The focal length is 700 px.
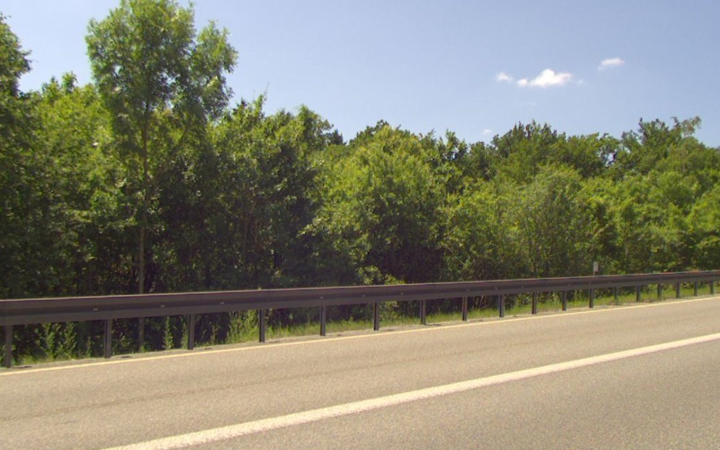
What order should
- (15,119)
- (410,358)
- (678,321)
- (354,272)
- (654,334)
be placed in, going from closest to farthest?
(410,358) → (654,334) → (678,321) → (15,119) → (354,272)

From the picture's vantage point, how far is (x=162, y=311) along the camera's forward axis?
32.0 feet

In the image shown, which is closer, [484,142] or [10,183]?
[10,183]

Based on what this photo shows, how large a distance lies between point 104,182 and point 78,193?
2.57 metres

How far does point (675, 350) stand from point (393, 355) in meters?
4.17

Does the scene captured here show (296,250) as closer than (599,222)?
Yes

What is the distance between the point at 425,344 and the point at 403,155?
15936 millimetres

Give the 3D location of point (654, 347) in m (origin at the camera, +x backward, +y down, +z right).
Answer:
(-10.52, 1.76, 4.35)

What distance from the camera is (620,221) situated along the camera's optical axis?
36.1 meters

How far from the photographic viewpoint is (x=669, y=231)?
3786 centimetres

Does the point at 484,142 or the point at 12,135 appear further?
the point at 484,142

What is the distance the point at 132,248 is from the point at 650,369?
13.3 meters

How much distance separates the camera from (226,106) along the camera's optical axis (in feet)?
66.6

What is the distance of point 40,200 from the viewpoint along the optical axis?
1658 cm

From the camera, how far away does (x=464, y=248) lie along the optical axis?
22.6m

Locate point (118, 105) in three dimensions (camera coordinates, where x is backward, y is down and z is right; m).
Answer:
(-17.27, -2.90, -6.10)

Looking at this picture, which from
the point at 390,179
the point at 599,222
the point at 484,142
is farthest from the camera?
the point at 484,142

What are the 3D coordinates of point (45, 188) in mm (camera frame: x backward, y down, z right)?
(-16667, -865, -7704)

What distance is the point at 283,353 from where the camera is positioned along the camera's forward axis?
9.47 m

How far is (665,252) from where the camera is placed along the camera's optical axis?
123ft

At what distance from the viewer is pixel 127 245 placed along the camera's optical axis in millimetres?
17831

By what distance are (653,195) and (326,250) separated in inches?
1251

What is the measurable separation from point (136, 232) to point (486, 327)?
32.5 feet
